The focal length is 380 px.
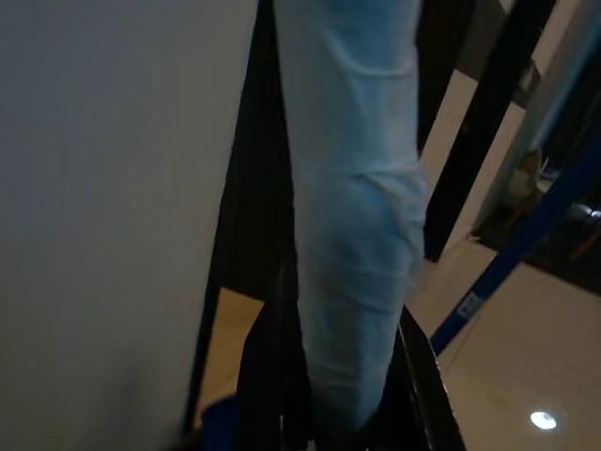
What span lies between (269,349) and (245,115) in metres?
0.415

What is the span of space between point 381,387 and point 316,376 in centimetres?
1.2

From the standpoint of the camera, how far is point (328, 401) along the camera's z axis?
65mm

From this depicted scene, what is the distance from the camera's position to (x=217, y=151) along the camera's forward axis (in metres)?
0.445

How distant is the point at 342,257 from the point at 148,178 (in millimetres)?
370

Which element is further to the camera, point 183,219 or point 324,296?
point 183,219

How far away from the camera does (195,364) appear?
618mm

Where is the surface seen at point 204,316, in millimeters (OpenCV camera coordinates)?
(-150, 140, 572)

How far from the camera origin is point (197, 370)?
0.635m

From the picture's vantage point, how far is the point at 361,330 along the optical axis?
5.9 cm

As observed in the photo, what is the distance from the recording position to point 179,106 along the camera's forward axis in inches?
14.83

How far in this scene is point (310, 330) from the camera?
0.062 meters

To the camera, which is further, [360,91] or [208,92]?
[208,92]

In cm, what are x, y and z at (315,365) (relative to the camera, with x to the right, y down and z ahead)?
(0.2, 2.4, 6.4)

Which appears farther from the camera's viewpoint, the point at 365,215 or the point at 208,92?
the point at 208,92

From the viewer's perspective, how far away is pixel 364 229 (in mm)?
56

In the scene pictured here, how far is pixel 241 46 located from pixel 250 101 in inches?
2.51
